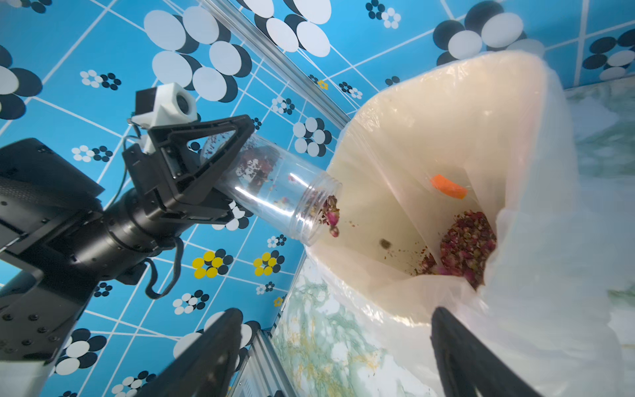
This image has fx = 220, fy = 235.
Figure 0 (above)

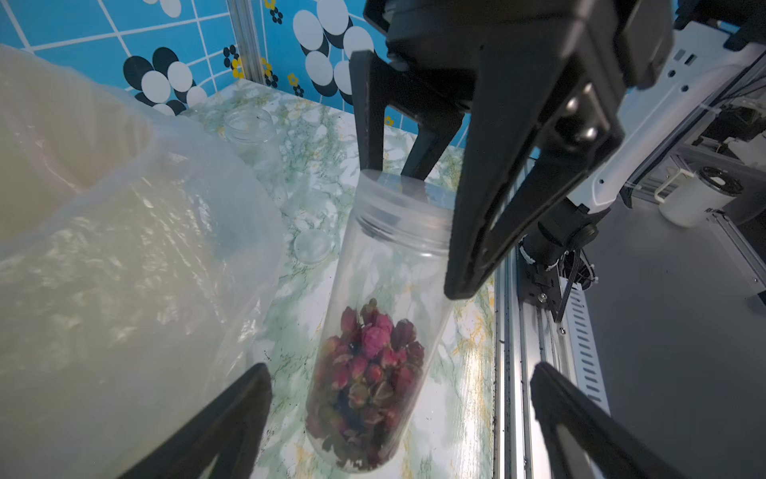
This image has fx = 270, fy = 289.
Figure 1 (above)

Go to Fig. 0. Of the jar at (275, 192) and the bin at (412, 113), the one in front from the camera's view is the jar.
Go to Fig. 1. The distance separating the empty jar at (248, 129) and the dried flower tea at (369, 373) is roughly 0.630 metres.
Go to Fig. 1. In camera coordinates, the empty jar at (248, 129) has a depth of 0.596 metres.
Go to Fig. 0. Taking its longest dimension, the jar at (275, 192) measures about 0.091 metres.
